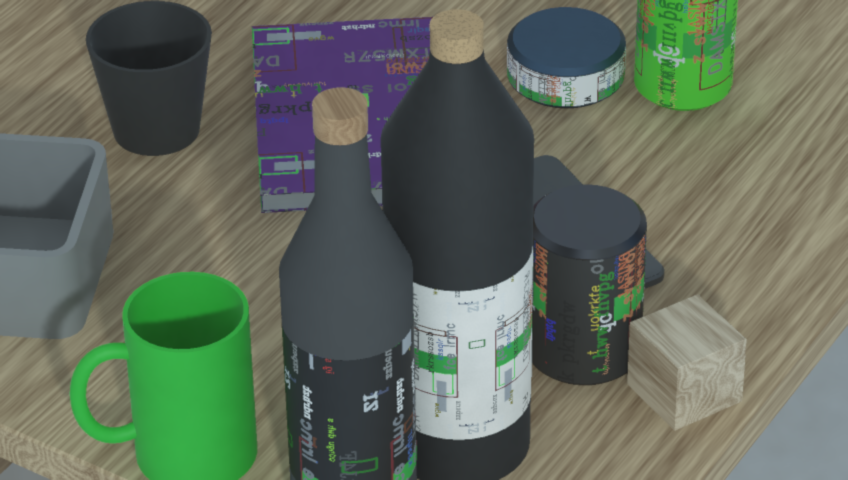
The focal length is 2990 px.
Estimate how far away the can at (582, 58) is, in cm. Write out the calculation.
Real size ≈ 8.4 cm
Edge pixels: (507, 58), (625, 58)
Size in pixels = 625 − 507 = 118 px
Depth = focal length × real size / size in pixels = 2990 × 8.4 / 118 = 212.8 cm
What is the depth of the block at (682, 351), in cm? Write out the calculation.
Real size ≈ 7.2 cm
Edge pixels: (664, 308), (709, 414)
Size in pixels = √((709 − 664)² + (414 − 308)²) = 115 px
Depth = focal length × real size / size in pixels = 2990 × 7.2 / 115 = 187.2 cm
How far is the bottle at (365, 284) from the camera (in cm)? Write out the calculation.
Real size ≈ 7.4 cm
Edge pixels: (280, 286), (412, 283)
Size in pixels = √((412 − 280)² + (286 − 283)²) = 132 px
Depth = focal length × real size / size in pixels = 2990 × 7.4 / 132 = 167.6 cm
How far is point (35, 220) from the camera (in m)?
2.03
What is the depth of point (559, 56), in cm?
211.9
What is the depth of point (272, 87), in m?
2.13
